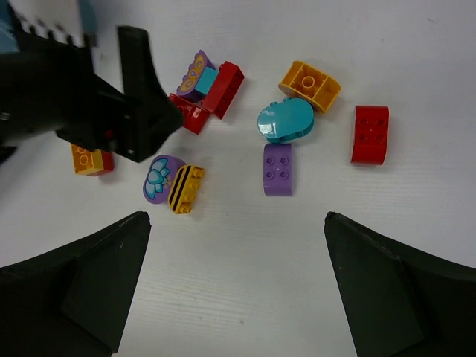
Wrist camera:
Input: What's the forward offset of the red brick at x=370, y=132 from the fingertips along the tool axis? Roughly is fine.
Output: Estimated 15 cm.
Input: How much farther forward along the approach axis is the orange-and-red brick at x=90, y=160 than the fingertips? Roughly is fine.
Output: That'd be 18 cm.
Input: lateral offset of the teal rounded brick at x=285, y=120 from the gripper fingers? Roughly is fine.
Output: Around 5 cm right.
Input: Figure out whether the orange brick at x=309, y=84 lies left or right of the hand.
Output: I'm going with right.
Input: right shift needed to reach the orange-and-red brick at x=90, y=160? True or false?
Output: False
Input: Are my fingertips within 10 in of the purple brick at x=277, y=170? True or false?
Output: True
